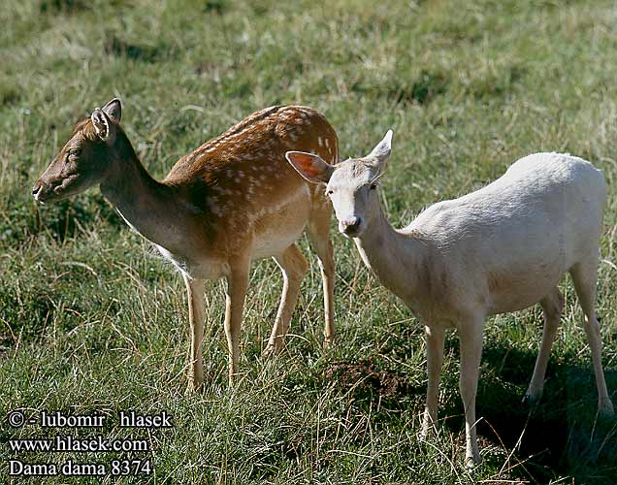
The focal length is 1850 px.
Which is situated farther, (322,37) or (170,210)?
(322,37)

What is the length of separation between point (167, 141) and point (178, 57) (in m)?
3.57

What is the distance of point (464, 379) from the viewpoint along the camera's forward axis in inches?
372

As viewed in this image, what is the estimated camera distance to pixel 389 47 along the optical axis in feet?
64.4

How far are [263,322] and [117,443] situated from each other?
2311mm

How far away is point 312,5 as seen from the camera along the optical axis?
2228cm

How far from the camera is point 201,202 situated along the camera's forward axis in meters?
10.6

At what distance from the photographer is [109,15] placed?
22.5m

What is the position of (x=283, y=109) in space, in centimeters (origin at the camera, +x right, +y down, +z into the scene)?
(-16, -88, 1219)

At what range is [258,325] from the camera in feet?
37.9

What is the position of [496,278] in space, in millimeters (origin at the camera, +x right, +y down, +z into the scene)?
(958, 186, 9469)

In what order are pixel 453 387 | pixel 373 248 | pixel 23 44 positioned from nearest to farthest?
pixel 373 248 → pixel 453 387 → pixel 23 44

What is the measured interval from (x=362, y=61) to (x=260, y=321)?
837 cm

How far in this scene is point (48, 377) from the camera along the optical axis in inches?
415

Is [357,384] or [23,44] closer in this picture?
[357,384]

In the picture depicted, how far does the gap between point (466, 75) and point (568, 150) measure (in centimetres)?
359

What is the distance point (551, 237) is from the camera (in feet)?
31.9

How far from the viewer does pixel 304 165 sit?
30.2 feet

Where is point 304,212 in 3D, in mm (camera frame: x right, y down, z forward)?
(-28, -188, 11781)

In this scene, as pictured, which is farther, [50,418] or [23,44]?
[23,44]

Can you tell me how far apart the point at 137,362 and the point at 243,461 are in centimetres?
175

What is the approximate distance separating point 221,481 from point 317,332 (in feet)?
9.48

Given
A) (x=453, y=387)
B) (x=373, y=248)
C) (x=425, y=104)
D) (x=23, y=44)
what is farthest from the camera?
(x=23, y=44)
